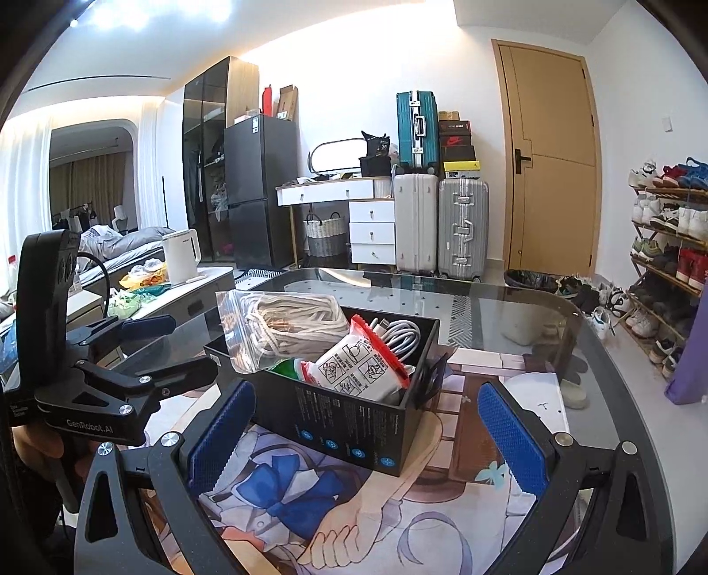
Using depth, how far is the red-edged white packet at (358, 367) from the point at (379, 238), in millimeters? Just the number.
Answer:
1853
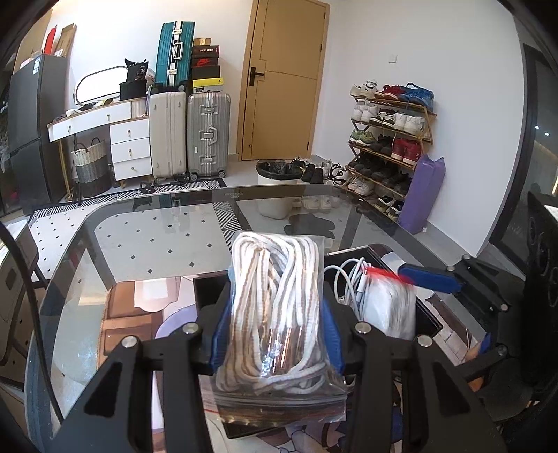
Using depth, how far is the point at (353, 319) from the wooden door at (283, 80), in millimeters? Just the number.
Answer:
2465
